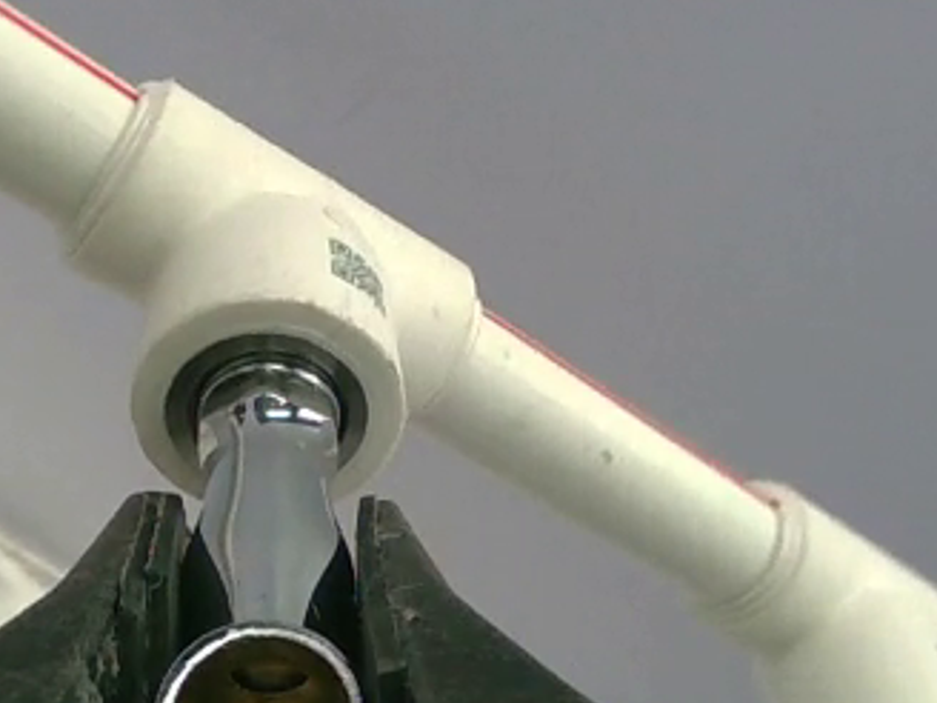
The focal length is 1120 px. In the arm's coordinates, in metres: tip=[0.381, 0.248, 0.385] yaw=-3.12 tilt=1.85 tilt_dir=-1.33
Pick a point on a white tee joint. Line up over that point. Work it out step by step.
White tee joint: pixel (309, 307)
Where the gripper would land: (273, 529)
Offset right in the image ~ -0.014 m (measured in the arm's xy plane; from this camera angle, the point appears right of the landing spot)
Offset up in the image ~ 0.005 m
Image right, in the arm's axes = (cos(yaw), sin(yaw)) = (cos(-3.12), sin(-3.12)) = (-1.000, -0.022)
Image up, in the arm's axes = (-sin(yaw), cos(yaw)) = (0.022, -1.000)
Move = offset right * image right + offset up * image up = -0.014 * (-1.000, -0.022) + 0.005 * (0.022, -1.000) = (0.014, -0.005) m
Goal = tip + move = (0.381, 0.248) + (0.014, -0.005) = (0.395, 0.243) m
Length of the move = sqrt(0.014**2 + (-0.005)**2) = 0.015 m
Already lined up (within 0.02 m)? 0.015 < 0.02, so yes
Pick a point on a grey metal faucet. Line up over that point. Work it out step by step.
Grey metal faucet: pixel (264, 472)
Where the gripper would land: (273, 529)
Offset right in the image ~ -0.010 m
Offset up in the image ~ -0.012 m (measured in the arm's xy plane; from this camera angle, the point appears above the landing spot)
Image right, in the arm's axes = (cos(yaw), sin(yaw)) = (cos(-3.12), sin(-3.12)) = (-1.000, -0.022)
Image up, in the arm's axes = (-sin(yaw), cos(yaw)) = (0.022, -1.000)
Move = offset right * image right + offset up * image up = -0.010 * (-1.000, -0.022) + (-0.012) * (0.022, -1.000) = (0.010, 0.012) m
Goal = tip + move = (0.381, 0.248) + (0.010, 0.012) = (0.391, 0.260) m
Length of the move = sqrt(0.010**2 + 0.012**2) = 0.016 m
Already lined up (within 0.02 m)? 0.016 < 0.02, so yes
